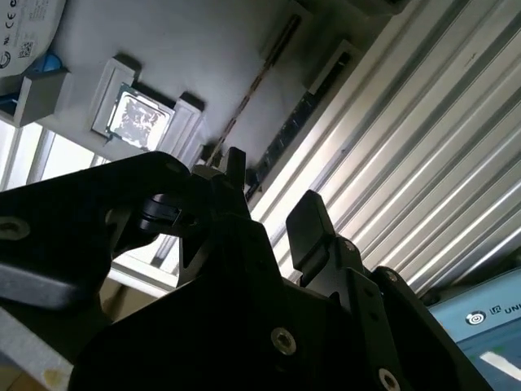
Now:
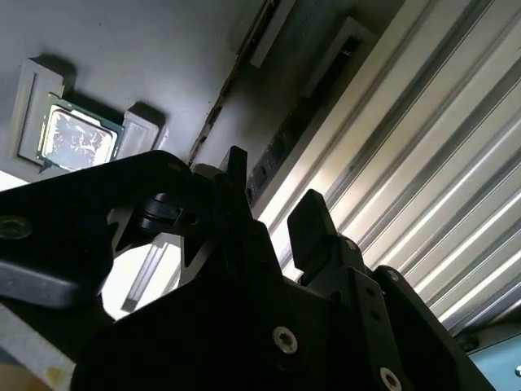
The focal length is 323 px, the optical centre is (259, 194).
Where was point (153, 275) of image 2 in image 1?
hidden
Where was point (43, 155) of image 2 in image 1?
[111, 129]
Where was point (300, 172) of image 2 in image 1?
[304, 151]
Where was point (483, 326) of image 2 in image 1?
[447, 286]
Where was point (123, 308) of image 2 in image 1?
[152, 263]
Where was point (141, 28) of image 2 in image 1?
[193, 38]
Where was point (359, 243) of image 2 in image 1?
[348, 211]
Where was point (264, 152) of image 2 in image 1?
[277, 134]
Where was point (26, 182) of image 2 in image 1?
[89, 152]
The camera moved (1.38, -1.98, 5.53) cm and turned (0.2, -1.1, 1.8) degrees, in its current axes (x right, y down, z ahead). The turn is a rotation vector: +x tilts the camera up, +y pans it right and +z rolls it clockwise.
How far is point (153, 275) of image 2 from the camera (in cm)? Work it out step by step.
Match in image 1: hidden, so can't triangulate
Depth by eye ≈ 22.8 cm
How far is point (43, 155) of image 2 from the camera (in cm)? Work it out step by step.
Match in image 1: (111, 129)
Lens distortion: small
Without the rotation = (111, 129) rotated by (-0.2, 1.1, -1.8) degrees = (117, 135)
Parallax in x = 117 − 43 = 74 px
Pixels from centre = 117 − 259 = -142 px
Depth = (focal length × move right − pixels from centre × move ahead) / parallax = (323 × 1.38 − (-142) × 5.53) / 74 = (445.74 − (-785.26)) / 74 = 1231 / 74 = 16.6 cm
